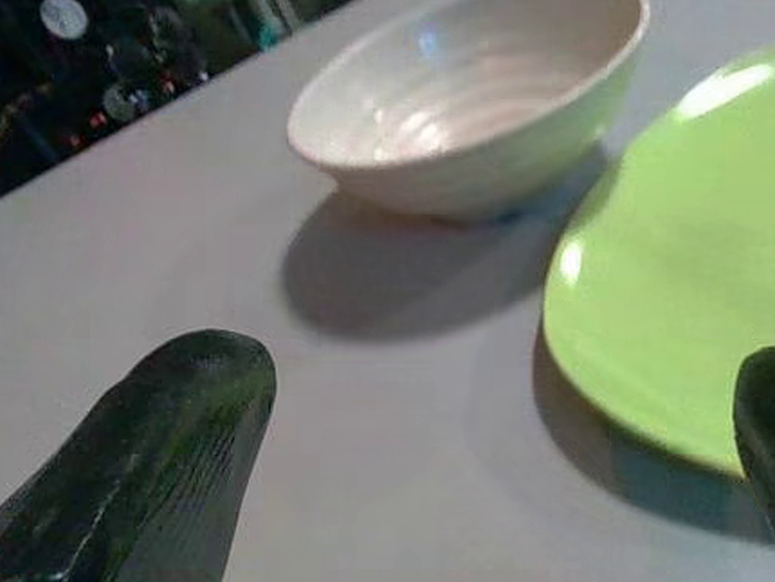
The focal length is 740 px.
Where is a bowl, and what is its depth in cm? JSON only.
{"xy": [462, 92], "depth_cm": 34.5}
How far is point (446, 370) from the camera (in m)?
0.248
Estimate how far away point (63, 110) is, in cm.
85.5
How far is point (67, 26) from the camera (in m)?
0.814
